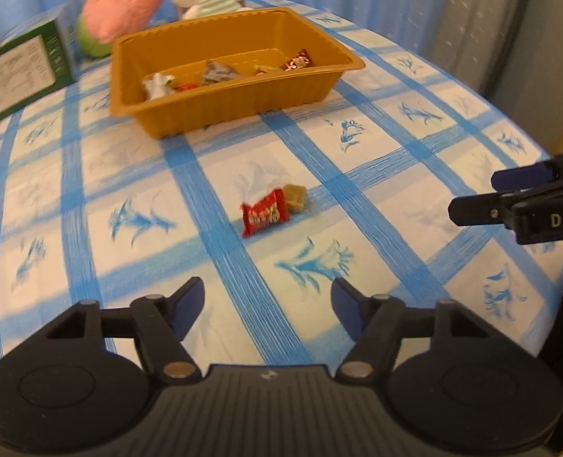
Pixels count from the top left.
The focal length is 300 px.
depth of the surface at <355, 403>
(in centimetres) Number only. 5.2
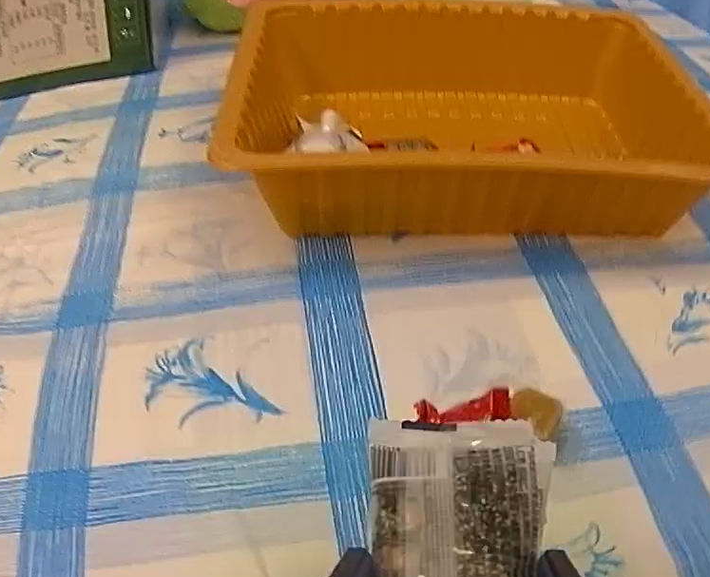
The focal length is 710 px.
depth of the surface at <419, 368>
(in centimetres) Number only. 30.3
